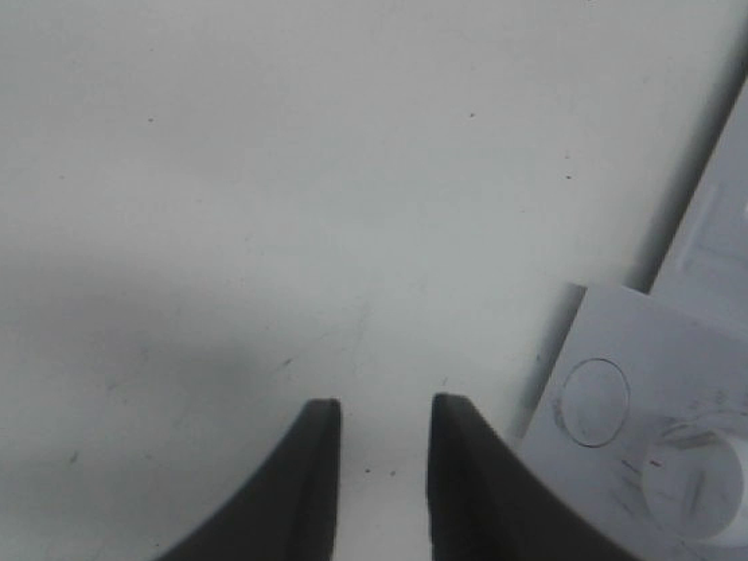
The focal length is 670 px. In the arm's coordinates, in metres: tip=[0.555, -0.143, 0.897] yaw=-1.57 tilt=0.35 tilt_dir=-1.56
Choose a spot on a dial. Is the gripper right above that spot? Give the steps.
Dial: pixel (709, 480)
Spot straight below the gripper: (243, 224)
Offset right in the picture ≈ 0.117 m
Offset up in the picture ≈ -0.058 m
Picture right, in the arm's axes = (cos(yaw), sin(yaw)) = (cos(-1.57), sin(-1.57)) = (0.001, -1.000)
Picture up, in the arm's axes = (-sin(yaw), cos(yaw)) = (1.000, 0.001)
Move = offset right × picture right + offset up × picture up = 0.117 × (0.001, -1.000) + (-0.058) × (1.000, 0.001) = (-0.058, -0.117) m
New position = tip + move = (0.555, -0.143) + (-0.058, -0.117) = (0.497, -0.260) m
Distance to move = √((-0.058)² + (-0.117)²) = 0.131 m
Lined up (within 0.02 m)? 0.131 ≥ 0.02, so no
